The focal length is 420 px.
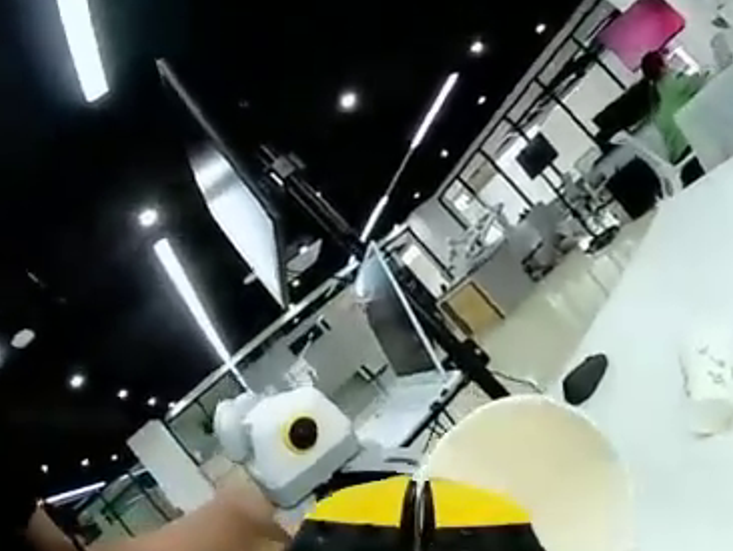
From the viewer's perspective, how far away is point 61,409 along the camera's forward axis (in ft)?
13.279

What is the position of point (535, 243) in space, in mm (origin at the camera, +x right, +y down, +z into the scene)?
(1993, -381, 4712)

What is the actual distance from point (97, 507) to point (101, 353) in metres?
2.787

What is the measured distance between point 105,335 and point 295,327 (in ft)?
7.882

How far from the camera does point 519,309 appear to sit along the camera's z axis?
466.8 centimetres

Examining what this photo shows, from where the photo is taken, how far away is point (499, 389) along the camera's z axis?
2.553 ft

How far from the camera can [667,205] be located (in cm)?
97.0

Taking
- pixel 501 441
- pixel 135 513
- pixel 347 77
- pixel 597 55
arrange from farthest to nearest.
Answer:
pixel 135 513
pixel 597 55
pixel 347 77
pixel 501 441

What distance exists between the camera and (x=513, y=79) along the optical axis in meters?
5.061

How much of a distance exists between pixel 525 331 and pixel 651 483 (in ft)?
12.179

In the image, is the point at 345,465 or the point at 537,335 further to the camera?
the point at 537,335

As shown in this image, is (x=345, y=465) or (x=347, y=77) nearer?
(x=345, y=465)

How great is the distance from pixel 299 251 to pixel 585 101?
163.88 inches

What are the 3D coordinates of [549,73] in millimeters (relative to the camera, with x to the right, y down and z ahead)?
(2356, -2703, 4748)

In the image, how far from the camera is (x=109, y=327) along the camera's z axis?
12.284 ft

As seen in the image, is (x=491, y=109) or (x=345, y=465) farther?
(x=491, y=109)

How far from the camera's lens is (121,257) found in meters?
3.175

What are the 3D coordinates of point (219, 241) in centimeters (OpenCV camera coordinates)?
(-145.7, -33.1, 399.1)

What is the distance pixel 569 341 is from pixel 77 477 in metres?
6.885

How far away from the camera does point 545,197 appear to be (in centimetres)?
467.5

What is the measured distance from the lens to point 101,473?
5119mm

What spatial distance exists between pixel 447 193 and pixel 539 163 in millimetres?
1215

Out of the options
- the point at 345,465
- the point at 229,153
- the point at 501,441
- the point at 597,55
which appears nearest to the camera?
the point at 501,441
